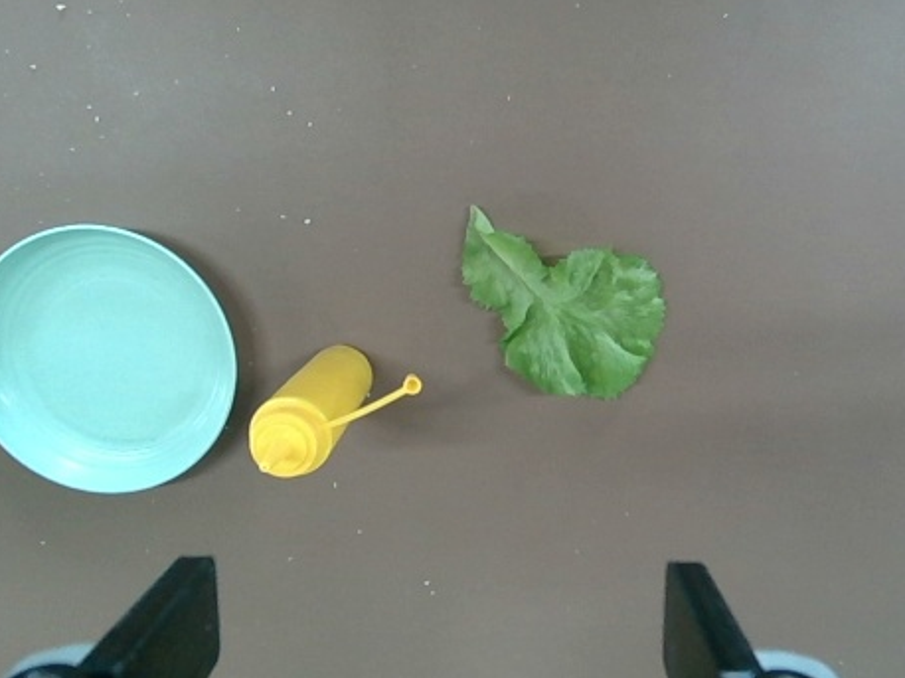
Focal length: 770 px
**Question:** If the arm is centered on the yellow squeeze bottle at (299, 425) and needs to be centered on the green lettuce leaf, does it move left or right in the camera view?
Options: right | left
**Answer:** right

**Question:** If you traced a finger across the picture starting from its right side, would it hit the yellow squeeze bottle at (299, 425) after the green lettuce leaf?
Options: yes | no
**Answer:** yes

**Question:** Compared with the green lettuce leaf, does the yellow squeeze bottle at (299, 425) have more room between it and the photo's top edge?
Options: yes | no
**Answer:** yes

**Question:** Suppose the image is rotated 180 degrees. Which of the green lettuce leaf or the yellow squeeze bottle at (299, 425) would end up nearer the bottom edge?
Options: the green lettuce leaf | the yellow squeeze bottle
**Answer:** the green lettuce leaf

